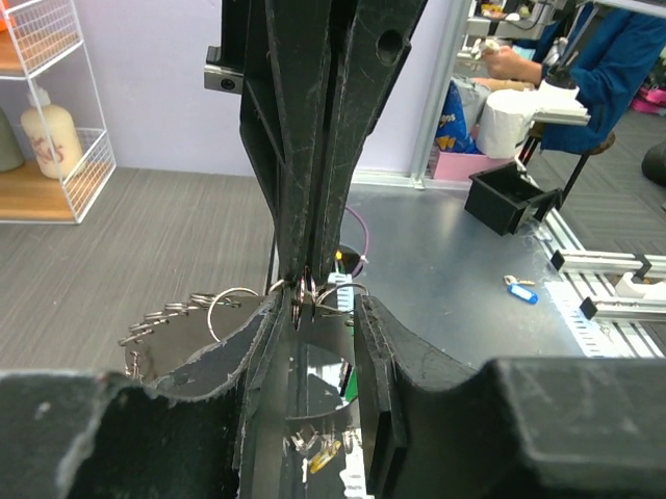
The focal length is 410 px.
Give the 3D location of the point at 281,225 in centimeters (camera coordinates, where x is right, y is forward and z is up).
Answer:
(-1.9, 14.5, 0.9)

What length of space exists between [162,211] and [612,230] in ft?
7.81

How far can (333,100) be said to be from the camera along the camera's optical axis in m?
0.13

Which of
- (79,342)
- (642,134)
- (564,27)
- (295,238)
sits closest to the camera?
(295,238)

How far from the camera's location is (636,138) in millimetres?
3306

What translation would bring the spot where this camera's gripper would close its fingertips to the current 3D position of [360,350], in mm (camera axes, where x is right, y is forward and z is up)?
(11, -34, -10)

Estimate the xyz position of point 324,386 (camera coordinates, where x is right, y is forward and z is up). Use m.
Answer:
(-0.012, 0.511, -0.169)

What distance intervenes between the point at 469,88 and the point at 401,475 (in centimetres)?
88.9

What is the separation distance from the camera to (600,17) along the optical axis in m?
1.13

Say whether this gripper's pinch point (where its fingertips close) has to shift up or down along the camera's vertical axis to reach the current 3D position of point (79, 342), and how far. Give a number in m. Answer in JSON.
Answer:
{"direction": "down", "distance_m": 0.100}

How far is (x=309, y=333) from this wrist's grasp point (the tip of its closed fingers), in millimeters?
13

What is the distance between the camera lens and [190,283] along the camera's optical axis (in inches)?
24.46

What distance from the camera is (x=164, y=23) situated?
27.23 inches

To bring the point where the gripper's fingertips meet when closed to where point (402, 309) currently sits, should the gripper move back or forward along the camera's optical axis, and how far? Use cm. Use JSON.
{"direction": "forward", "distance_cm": 47.4}

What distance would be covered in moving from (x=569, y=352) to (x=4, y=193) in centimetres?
96.9

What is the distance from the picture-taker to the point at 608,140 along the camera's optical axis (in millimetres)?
1566

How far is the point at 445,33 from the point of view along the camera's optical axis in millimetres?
729

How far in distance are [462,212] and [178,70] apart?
611 millimetres

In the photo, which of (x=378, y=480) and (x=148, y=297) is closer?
(x=378, y=480)

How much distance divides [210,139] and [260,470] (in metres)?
0.84

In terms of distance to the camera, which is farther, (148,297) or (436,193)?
(436,193)

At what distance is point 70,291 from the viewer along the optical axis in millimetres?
586

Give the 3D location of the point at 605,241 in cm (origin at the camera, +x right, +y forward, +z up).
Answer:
(144.2, 215.1, 5.3)

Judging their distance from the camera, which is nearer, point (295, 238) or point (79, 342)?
point (295, 238)

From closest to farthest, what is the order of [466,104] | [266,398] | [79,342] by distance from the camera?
[266,398], [79,342], [466,104]

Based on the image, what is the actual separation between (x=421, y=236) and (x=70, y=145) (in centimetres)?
66.9

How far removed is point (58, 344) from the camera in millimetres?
519
